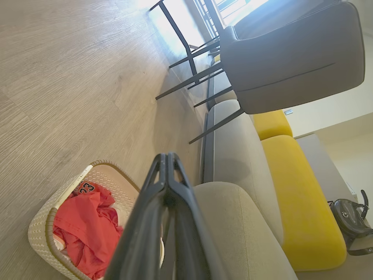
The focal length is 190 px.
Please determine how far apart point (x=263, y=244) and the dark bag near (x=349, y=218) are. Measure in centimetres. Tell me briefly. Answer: Around 147 cm.
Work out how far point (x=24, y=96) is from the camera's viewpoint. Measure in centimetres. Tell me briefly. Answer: It's 47 cm away.
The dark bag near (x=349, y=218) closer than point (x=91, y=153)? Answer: no
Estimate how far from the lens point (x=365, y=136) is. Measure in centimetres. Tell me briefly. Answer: It's about 247 cm away.
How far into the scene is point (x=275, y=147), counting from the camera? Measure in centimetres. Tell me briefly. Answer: About 203 cm.
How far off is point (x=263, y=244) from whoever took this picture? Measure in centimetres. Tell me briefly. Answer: 65 cm, roughly.
